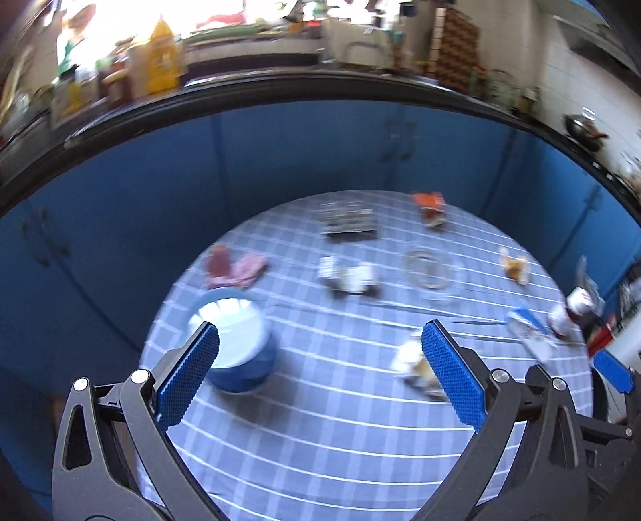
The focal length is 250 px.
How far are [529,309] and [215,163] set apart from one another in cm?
50.7

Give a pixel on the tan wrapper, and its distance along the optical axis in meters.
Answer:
(420,368), 0.180 meters

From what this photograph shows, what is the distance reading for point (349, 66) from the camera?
71.8 cm

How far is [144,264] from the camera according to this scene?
0.384 m

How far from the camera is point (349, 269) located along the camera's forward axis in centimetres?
27.0

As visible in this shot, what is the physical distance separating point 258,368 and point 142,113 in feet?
1.159

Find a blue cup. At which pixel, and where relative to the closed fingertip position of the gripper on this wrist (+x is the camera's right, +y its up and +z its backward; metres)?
(236, 345), offset (-0.058, -0.027, -0.030)

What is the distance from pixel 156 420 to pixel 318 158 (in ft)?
1.477

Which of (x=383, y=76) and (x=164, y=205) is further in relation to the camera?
(x=383, y=76)

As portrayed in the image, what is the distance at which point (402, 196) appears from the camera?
40.1 cm

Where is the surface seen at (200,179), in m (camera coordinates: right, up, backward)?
(-0.189, 0.125, -0.349)

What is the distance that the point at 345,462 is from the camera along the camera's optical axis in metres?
0.142

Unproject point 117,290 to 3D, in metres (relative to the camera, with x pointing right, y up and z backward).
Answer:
(-0.413, -0.066, -0.379)

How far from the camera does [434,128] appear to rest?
0.507 metres

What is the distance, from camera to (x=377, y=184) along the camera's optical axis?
1.809 feet

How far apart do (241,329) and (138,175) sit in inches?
11.90

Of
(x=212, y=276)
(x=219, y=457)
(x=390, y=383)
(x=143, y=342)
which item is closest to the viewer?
(x=219, y=457)

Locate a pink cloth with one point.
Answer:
[236,269]

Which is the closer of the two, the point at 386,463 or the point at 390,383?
the point at 386,463

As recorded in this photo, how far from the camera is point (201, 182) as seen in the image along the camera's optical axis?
0.352 meters
